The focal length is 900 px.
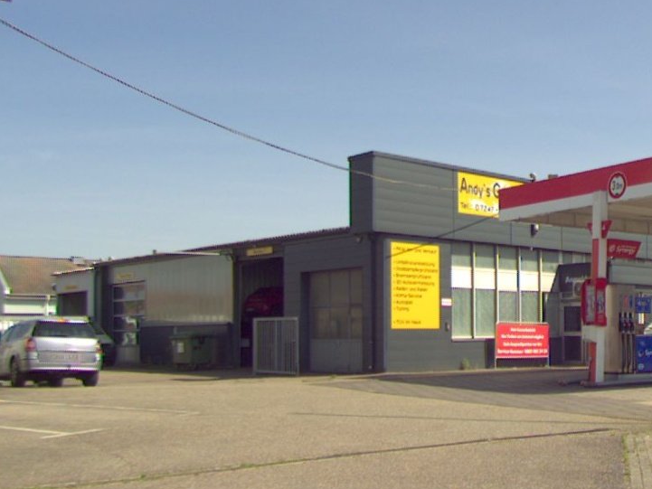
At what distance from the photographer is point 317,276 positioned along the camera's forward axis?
95.5ft

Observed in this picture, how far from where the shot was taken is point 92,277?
139ft

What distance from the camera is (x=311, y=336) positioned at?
96.0 ft

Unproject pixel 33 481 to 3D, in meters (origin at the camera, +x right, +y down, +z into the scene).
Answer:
(-2.46, 1.98, 8.29)

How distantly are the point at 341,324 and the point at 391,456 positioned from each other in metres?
19.3

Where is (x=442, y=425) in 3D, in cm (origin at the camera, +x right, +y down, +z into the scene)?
(150, 225, 1146)

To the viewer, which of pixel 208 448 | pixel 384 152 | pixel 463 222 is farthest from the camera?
pixel 463 222

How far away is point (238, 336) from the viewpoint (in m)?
40.3

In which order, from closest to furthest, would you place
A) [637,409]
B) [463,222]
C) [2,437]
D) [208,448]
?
[208,448]
[2,437]
[637,409]
[463,222]

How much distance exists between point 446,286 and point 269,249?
6888 mm

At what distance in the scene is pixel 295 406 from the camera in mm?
14858

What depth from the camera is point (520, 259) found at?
29332 mm

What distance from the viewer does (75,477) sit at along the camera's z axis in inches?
330

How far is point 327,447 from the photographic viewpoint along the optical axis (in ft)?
31.7

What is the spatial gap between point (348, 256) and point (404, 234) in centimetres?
197

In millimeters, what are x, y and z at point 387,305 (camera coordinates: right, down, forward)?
(1792, 1650, 25777)

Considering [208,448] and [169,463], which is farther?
[208,448]

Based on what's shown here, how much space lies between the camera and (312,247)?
28698 millimetres

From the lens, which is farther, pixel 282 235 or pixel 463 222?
pixel 282 235

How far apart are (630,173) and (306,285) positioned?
42.4 feet

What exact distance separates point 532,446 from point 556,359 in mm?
21709

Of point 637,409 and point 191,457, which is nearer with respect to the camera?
point 191,457

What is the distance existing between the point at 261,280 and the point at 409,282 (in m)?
16.0
